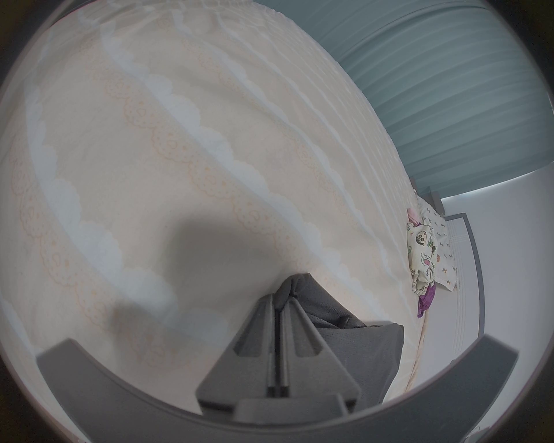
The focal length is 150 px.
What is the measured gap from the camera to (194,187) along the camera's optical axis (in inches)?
2.55

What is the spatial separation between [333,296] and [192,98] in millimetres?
171

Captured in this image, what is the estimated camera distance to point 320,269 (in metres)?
0.10

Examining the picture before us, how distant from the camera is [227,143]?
0.08m

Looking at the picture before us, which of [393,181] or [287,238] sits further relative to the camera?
[393,181]

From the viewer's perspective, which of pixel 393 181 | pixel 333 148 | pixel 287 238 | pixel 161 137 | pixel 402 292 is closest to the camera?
pixel 161 137

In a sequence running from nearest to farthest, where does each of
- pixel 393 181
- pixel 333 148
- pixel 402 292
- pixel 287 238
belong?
pixel 287 238
pixel 333 148
pixel 402 292
pixel 393 181

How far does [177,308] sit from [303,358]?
0.178 ft

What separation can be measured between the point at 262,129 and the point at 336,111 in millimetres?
192

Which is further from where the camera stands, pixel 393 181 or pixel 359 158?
pixel 393 181

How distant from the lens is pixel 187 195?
62 millimetres

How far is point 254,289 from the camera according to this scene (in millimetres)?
73

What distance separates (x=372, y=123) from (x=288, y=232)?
607mm

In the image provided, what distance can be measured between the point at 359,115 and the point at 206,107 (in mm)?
411

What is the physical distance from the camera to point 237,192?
3.05 inches

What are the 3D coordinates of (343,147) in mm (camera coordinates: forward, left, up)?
(176, -90, 98)

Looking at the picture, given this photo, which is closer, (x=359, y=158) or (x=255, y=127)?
(x=255, y=127)

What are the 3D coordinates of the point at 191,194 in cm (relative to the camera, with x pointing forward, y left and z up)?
(6.4, 3.9, 1.2)

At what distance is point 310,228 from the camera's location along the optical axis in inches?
4.14

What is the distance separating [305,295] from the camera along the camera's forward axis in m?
0.09

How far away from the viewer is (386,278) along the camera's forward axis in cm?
19.0

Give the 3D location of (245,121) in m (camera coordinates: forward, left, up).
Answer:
(0.089, 0.020, 0.067)
